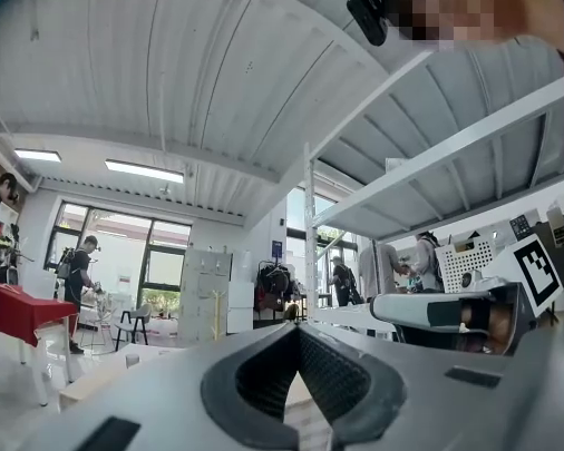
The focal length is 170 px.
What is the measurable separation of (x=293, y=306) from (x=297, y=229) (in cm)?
241.4

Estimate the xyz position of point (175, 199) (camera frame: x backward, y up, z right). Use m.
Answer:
(-3.469, 0.604, -2.386)

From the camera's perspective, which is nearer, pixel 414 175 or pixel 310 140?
pixel 414 175

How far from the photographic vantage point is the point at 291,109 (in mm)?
1699

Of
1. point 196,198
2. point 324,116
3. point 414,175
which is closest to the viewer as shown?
point 414,175

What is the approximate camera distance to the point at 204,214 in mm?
3820

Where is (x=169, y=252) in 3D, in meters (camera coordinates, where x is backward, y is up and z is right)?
(-3.516, -0.579, -2.614)

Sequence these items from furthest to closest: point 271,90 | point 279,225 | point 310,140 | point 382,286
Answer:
point 279,225 → point 310,140 → point 271,90 → point 382,286

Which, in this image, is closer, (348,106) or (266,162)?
(348,106)

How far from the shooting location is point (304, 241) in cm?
541.4

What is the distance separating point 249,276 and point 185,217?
80.20 inches

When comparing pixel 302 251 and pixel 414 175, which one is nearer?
pixel 414 175

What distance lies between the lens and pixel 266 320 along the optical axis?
348.6 centimetres

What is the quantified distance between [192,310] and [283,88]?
360.7 cm

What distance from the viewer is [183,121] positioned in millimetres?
1768

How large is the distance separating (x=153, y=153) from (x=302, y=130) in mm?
1973

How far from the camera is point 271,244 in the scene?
4495 mm

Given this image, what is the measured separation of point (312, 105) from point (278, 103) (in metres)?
0.372

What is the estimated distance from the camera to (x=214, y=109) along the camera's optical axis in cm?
167.3

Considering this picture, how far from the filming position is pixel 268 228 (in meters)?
4.618

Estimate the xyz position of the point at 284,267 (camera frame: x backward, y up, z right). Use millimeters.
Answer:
(-3996, -1031, 63)

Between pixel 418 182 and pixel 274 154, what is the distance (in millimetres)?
2128

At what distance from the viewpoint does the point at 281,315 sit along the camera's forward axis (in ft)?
11.872
